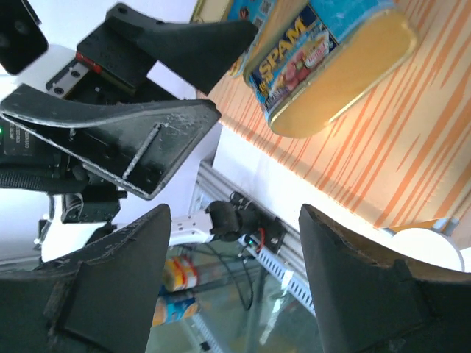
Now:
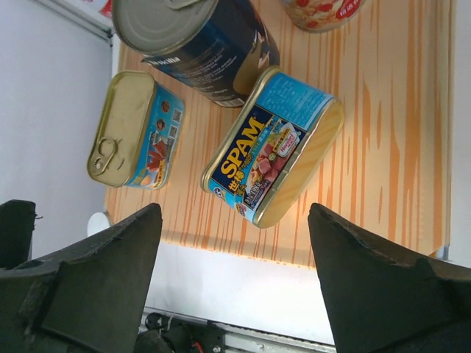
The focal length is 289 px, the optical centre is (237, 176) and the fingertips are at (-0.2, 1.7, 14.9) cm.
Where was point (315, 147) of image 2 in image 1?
[357, 66]
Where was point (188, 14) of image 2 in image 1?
out of view
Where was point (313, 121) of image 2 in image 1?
[349, 34]
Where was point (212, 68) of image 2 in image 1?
out of view
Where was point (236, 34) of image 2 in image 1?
out of view
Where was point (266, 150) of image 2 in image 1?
[297, 56]
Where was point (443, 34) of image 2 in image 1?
out of view
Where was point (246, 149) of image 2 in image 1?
[283, 52]
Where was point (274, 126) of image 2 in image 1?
[313, 32]
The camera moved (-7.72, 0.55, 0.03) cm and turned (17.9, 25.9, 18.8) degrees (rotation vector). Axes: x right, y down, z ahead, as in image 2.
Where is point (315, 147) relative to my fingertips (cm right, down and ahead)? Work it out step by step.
In image 1: (357, 66)
Lens distortion: small
With the camera's turn undone = (357, 66) rotated by (-17.9, -25.9, -18.8) degrees = (196, 156)
Disparity in x = 196 - 315 = -119 px
Pixels from centre = 196 - 237 = -41 px
Depth = (focal length * move right - pixels from centre * move ahead) / disparity = (289 * (-7.72) - (-41) * 0.03) / (-119) = (-2231.08 - (-1.23)) / (-119) = -2229.85 / (-119) = 18.7 cm
Right of the camera = (x - centre x) * depth / focal length = (315 - 237) * 18.7 / 289 = 5.0 cm
Down from the camera = (y - centre y) * depth / focal length = (147 - 176) * 18.7 / 289 = -1.9 cm
From the fingertips = (right, down, depth) - fingertips = (5.0, -1.9, 18.7) - (-0.2, 1.7, 14.9) = (5.2, -3.6, 3.8) cm
Between the fingers? no
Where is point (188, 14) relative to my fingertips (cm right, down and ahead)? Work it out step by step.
In image 1: out of view, so can't triangulate
Depth: about 15.2 cm
Right of the camera = (x - centre x) * depth / focal length = (188 - 237) * 15.2 / 289 = -2.6 cm
Down from the camera = (y - centre y) * depth / focal length = (14 - 176) * 15.2 / 289 = -8.5 cm
From the fingertips = (right, down, depth) - fingertips = (-2.6, -8.5, 15.2) - (-0.2, 1.7, 14.9) = (-2.4, -10.2, 0.3) cm
Between the fingers? no
